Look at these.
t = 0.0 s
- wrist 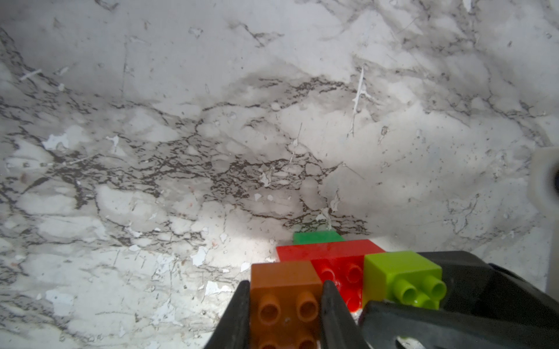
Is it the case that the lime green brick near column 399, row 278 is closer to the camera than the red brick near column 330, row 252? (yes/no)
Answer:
yes
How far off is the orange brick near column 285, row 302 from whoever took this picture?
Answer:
about 7.6 centimeters
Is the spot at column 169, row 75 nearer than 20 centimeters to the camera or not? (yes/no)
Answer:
yes
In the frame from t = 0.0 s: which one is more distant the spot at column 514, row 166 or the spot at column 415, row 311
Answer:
the spot at column 514, row 166
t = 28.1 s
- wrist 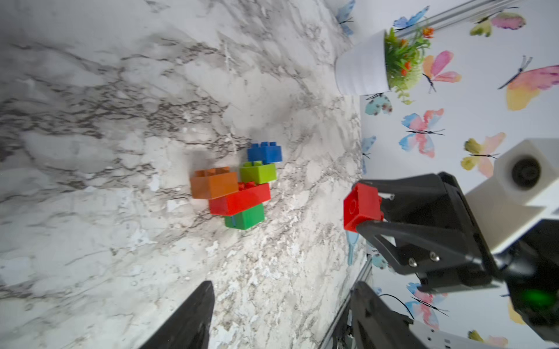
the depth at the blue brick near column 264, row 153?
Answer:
about 23.4 centimeters
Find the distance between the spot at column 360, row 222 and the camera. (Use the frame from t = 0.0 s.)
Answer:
about 15.2 centimeters
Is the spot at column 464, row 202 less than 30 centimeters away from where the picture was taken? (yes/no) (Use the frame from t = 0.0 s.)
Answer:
yes
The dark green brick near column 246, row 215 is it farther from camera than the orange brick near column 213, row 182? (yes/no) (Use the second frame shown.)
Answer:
yes
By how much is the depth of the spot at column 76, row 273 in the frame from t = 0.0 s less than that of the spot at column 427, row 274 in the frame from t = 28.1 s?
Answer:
3.7 centimeters
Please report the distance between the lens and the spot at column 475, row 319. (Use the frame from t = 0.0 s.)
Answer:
about 7.5 centimeters
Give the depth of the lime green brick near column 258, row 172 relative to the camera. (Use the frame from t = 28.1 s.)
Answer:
about 22.1 centimeters
